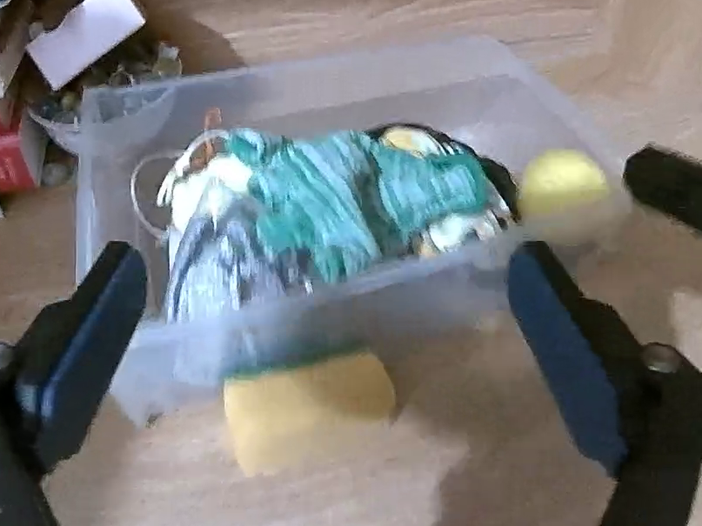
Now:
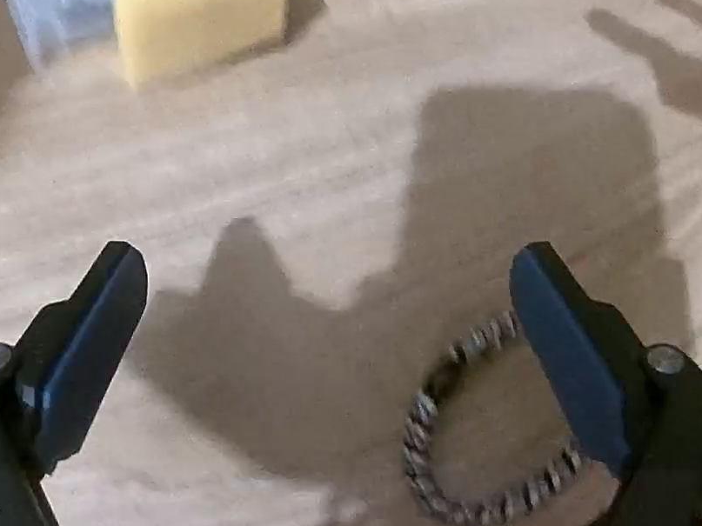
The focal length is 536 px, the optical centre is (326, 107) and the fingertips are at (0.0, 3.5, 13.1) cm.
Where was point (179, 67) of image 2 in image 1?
[291, 458]
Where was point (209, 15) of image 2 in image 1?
[319, 418]
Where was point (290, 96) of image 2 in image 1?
[396, 481]
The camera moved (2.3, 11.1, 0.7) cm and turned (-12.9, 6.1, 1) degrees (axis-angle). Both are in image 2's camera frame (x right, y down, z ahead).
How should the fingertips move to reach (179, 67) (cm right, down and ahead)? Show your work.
Match in image 1: (291, 458)
Lens distortion: too large to triangulate
Depth by eye ~ 19.5 cm
Right of the camera ~ -5.5 cm
Down from the camera ~ -1.5 cm
From the fingertips = (right, down, depth) - fingertips = (-5.5, -1.5, 19.5) - (0.0, 3.5, 13.1) = (-5.5, -5.0, 6.4) cm
Would closing now pinch that exact spot? no
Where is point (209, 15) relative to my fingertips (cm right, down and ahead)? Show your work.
Match in image 1: (319, 418)
Lens distortion: too large to triangulate
Depth by eye ~ 18.9 cm
Right of the camera ~ -4.3 cm
Down from the camera ~ -3.3 cm
From the fingertips = (right, down, depth) - fingertips = (-4.3, -3.3, 18.9) - (0.0, 3.5, 13.1) = (-4.3, -6.8, 5.8) cm
Would closing now pinch that exact spot? no
